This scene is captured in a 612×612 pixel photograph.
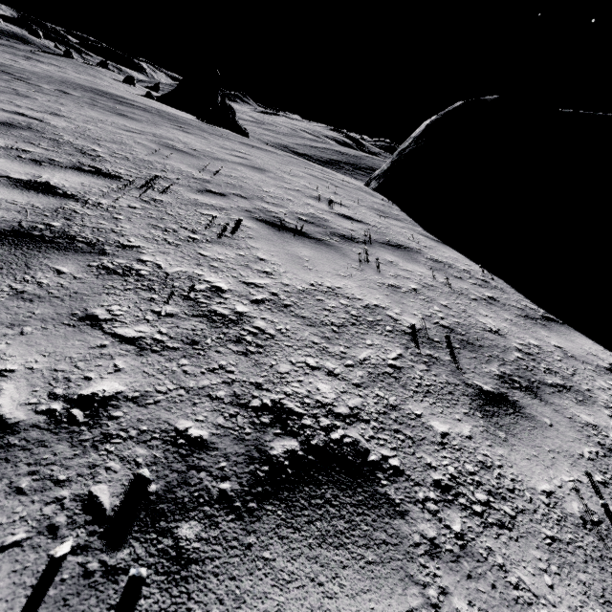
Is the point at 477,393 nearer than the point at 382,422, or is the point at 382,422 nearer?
the point at 382,422

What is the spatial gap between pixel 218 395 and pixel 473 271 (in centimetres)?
481

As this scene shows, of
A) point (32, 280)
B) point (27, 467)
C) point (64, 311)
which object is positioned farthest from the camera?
point (32, 280)

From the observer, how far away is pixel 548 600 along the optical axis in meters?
1.01

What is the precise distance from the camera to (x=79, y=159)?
3902 millimetres

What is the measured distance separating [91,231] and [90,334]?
1250mm

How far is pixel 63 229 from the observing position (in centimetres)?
213

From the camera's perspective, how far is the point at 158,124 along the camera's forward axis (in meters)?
9.08

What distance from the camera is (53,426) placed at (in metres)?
0.99

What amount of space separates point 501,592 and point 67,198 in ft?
12.1

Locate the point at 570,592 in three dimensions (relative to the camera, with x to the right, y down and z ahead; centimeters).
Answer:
(91, 99, 105)

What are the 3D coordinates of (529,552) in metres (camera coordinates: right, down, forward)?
(0.83, 0.91, 1.13)

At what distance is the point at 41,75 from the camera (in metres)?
14.3

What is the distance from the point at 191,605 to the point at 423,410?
4.14 ft

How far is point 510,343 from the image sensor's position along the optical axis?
2.75 metres

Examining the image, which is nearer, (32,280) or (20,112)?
(32,280)

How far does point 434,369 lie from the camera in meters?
1.99

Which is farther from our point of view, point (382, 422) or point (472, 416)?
point (472, 416)

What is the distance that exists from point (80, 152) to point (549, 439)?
584 cm

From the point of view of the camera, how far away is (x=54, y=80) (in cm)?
1340

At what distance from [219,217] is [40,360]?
2.55 meters

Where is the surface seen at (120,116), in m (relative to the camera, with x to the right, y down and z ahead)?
(-5.15, -5.25, 8.47)

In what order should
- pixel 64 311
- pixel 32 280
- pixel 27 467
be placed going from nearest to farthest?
pixel 27 467 < pixel 64 311 < pixel 32 280
